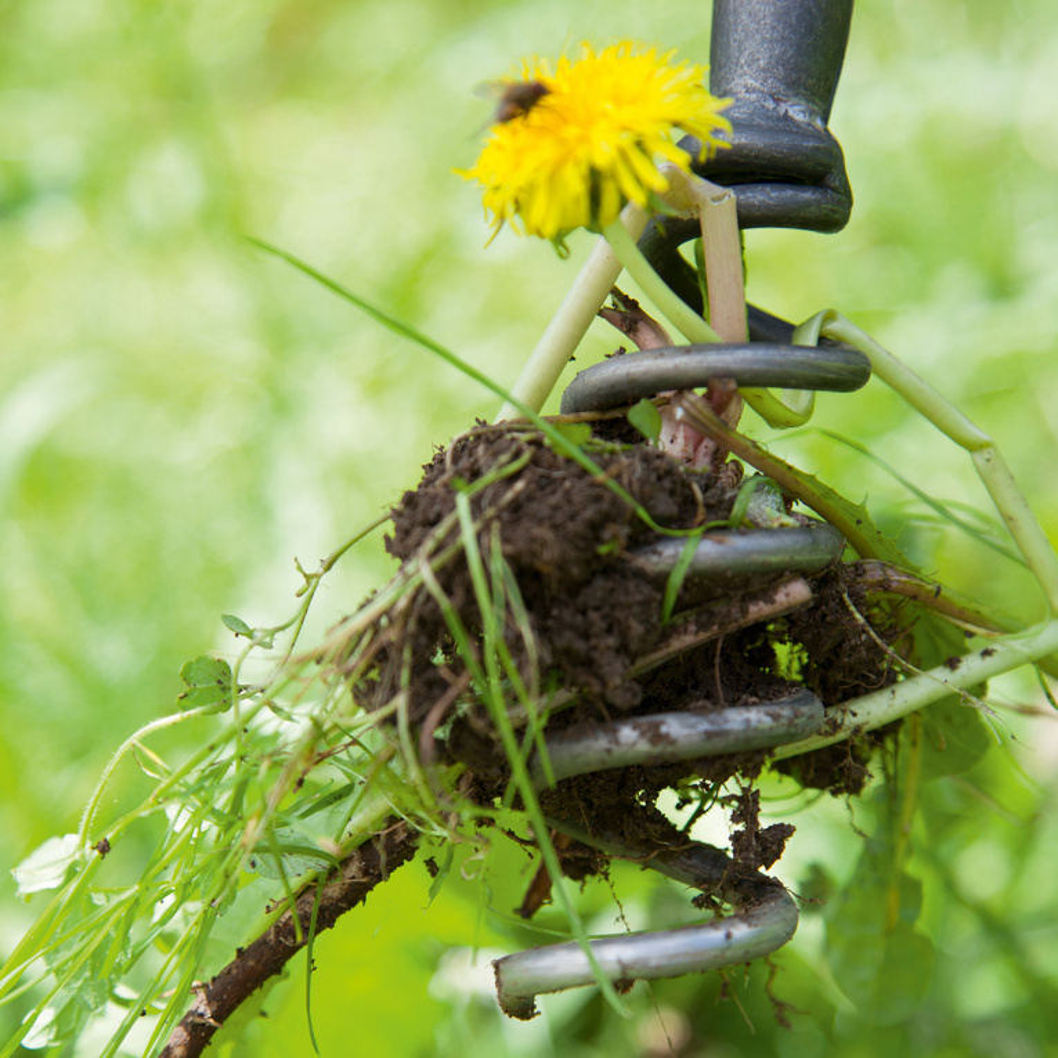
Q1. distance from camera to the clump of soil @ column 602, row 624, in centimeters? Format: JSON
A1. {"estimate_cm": 19.8}

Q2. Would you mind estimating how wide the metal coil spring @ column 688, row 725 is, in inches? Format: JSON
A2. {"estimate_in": 1.7}

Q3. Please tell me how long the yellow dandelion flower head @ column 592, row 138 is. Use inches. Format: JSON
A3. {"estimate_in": 1.6}

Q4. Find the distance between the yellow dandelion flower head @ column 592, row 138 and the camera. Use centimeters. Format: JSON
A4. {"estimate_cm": 19.4}

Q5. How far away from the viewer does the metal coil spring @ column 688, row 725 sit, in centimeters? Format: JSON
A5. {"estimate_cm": 20.2}

